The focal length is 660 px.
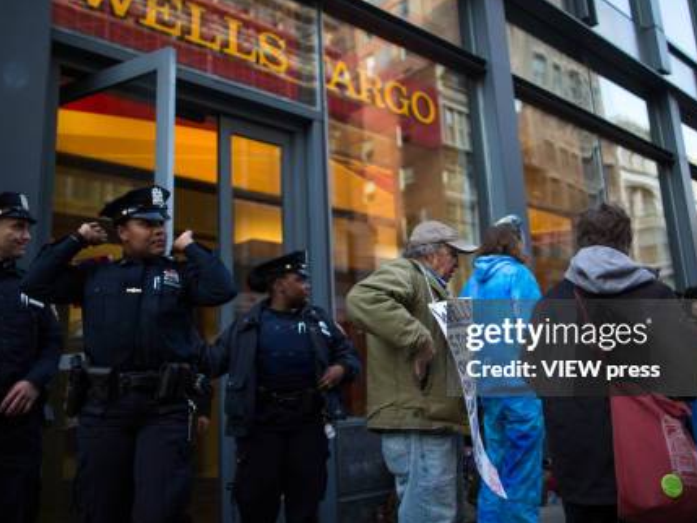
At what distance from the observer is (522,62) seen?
8.71 m

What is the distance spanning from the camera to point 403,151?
728 cm

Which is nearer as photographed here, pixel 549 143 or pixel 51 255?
pixel 51 255

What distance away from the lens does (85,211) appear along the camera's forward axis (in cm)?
490

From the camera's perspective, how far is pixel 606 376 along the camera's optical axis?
2383 mm

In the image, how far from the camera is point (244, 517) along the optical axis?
3.84 m

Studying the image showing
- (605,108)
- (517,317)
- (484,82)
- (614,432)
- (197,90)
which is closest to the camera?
(614,432)

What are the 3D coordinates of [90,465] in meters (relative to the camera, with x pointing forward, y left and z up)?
(2.96, 1.13, -0.89)

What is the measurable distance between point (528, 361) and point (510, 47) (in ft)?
22.4

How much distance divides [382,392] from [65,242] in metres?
1.69

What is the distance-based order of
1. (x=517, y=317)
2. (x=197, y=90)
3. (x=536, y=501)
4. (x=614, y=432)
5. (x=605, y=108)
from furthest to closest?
1. (x=605, y=108)
2. (x=197, y=90)
3. (x=536, y=501)
4. (x=517, y=317)
5. (x=614, y=432)

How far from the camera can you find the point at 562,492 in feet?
8.13

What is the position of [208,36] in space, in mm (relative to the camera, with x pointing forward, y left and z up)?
(5486, 1165, 1878)

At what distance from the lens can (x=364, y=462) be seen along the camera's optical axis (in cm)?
550

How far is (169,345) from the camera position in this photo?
10.3 ft

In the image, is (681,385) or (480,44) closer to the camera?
(681,385)

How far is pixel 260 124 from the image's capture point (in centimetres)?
573

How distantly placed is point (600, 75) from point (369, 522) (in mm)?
8216

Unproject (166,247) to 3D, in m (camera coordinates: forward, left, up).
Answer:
(3.49, 0.95, 0.07)

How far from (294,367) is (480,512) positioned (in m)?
1.31

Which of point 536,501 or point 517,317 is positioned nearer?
point 517,317

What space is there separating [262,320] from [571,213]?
663 cm

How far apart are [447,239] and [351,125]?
3.32 m
